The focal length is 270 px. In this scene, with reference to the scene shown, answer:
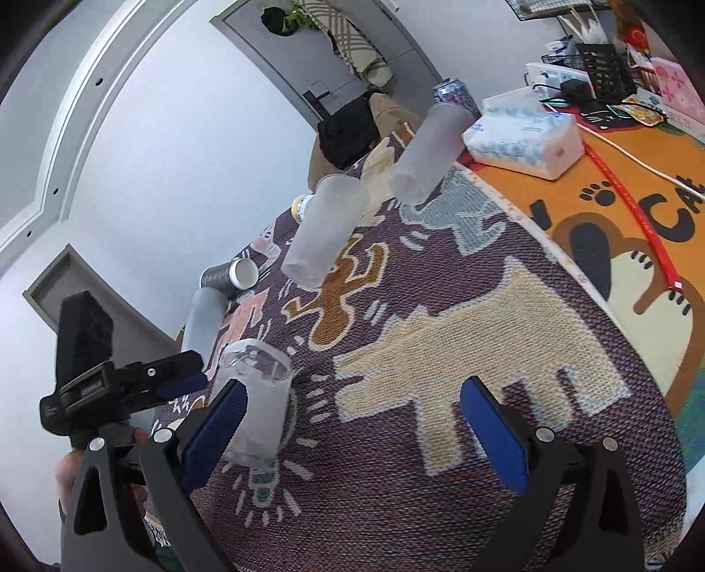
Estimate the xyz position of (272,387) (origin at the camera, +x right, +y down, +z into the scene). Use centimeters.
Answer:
(-7.0, 7.6, 22.3)

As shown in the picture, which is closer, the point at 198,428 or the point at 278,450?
the point at 198,428

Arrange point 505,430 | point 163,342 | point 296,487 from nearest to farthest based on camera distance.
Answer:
point 505,430
point 296,487
point 163,342

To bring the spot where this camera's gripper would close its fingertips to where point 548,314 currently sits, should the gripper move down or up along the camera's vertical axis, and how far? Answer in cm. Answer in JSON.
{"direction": "up", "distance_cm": 2.8}

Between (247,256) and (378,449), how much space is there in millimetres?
594

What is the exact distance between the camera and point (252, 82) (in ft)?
4.001

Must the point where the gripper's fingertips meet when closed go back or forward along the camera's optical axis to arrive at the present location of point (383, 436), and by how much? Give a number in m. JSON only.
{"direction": "forward", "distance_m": 0.033}

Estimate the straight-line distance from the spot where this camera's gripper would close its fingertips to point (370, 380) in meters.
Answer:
0.075

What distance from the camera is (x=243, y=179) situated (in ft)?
5.463

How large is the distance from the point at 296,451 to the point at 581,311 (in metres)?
0.230

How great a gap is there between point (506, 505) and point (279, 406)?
19.3cm

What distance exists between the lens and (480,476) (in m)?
0.109

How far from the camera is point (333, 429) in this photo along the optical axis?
19.0 centimetres

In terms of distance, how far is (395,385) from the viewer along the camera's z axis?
183 millimetres

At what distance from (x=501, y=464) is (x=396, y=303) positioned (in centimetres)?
17.8

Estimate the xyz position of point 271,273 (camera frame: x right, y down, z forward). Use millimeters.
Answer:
(-156, -53, 506)

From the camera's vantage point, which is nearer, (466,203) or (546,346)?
(546,346)

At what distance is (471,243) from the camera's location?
22.6 cm

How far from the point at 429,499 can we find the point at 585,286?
0.160 m

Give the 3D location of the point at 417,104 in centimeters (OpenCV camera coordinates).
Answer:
(41.4, -126.2, 136.0)

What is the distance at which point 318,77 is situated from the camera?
124.1 cm

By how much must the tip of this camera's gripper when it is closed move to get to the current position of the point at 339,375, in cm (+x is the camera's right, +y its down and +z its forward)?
(-1.2, 2.6, 9.6)

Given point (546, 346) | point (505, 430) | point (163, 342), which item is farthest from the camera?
point (163, 342)

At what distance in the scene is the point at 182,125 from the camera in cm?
131.8

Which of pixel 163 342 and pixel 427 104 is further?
pixel 163 342

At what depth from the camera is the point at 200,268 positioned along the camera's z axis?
2.106 metres

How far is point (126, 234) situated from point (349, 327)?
8.680ft
